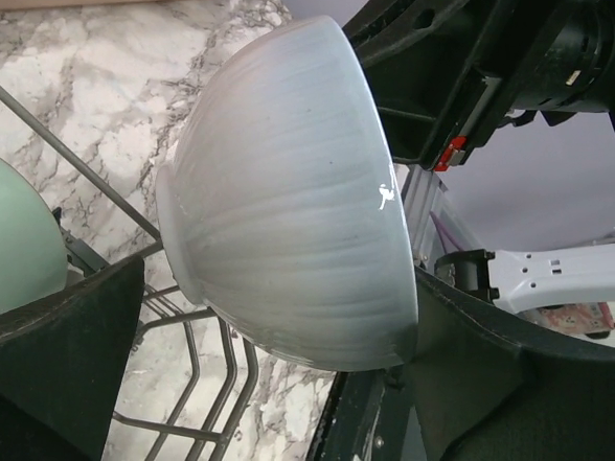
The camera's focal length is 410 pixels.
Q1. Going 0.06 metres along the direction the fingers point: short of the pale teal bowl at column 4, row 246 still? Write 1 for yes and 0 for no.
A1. 0

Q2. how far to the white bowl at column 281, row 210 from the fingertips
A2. approx 0.052 metres

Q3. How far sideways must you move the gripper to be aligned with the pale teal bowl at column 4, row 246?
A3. Just about 0.121 metres left.

